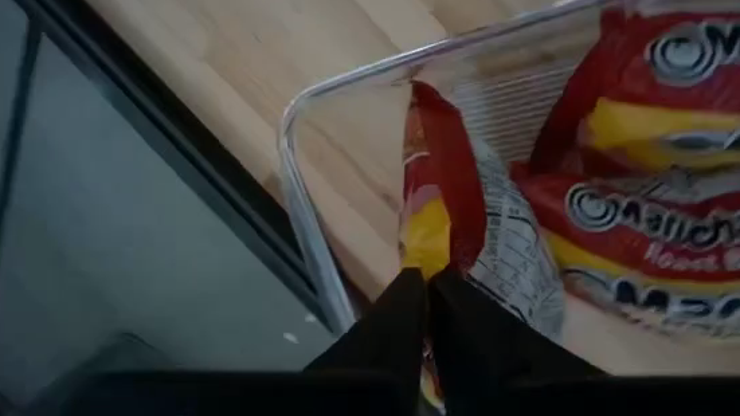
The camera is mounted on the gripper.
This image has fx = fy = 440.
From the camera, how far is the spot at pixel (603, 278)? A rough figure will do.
Approx. 12 centimeters
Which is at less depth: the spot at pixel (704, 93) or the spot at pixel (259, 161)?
The spot at pixel (704, 93)
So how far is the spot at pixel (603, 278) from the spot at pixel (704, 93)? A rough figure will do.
Approx. 6 centimeters
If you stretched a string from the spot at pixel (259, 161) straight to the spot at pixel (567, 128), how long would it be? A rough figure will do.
Approx. 21 centimeters
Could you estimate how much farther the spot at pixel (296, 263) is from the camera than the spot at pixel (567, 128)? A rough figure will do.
Approx. 16 centimeters
